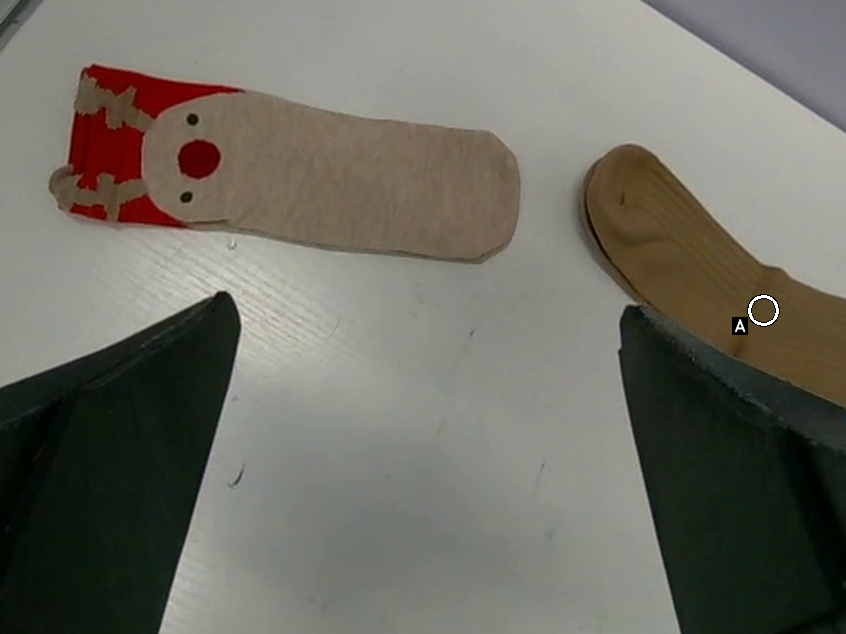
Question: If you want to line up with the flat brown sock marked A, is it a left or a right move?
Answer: Right

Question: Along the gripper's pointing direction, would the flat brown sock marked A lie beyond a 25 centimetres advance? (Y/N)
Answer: N

